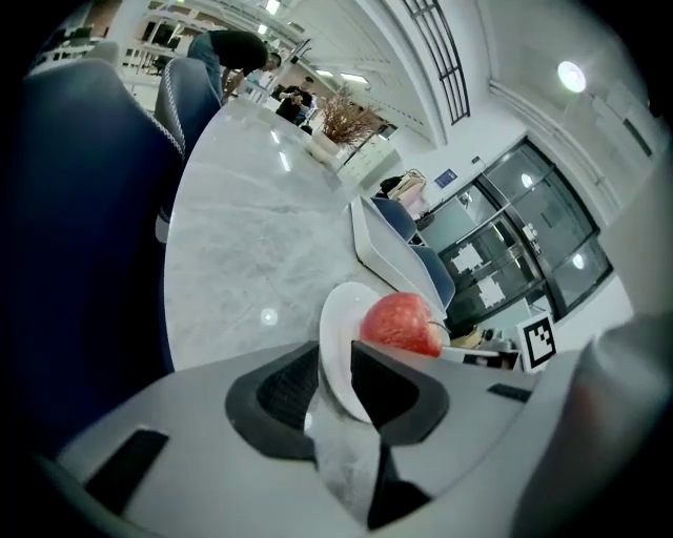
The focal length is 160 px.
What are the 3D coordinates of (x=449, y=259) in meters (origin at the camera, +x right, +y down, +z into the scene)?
(2.475, -0.183, 3.035)

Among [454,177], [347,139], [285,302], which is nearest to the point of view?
[285,302]

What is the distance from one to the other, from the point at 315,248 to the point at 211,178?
154 mm

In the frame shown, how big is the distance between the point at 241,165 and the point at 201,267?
7.11 inches

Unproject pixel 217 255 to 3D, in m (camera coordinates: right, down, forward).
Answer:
(-0.095, -0.009, 0.111)

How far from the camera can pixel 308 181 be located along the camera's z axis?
12.48 inches

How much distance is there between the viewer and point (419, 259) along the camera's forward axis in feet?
1.879

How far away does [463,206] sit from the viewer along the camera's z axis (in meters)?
2.828

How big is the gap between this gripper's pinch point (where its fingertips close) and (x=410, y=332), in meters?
0.054

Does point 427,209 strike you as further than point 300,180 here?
Yes

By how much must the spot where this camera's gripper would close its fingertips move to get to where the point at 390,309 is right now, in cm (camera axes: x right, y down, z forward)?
(3.8, -1.8, 1.8)

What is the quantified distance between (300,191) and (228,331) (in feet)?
0.811

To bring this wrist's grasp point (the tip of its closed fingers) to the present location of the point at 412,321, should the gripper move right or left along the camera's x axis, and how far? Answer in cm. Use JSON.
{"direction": "right", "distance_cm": 5.6}

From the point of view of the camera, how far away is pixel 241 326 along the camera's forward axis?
0.326ft

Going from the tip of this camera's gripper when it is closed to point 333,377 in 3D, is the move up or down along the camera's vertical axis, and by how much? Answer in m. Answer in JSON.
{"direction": "down", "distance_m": 0.043}

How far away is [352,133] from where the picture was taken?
1.345 ft

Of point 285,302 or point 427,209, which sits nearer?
point 285,302

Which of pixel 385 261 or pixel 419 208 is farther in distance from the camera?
pixel 419 208

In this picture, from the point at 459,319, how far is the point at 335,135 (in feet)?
12.866

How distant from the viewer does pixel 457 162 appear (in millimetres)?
2560

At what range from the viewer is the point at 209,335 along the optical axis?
81 mm

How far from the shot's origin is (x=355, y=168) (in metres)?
3.730

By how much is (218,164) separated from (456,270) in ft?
12.827

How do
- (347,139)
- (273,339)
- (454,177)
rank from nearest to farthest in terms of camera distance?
1. (273,339)
2. (347,139)
3. (454,177)

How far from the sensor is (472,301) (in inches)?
105.95

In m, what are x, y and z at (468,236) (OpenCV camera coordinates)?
(2.806, -0.645, 2.768)

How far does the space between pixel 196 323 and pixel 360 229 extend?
0.272m
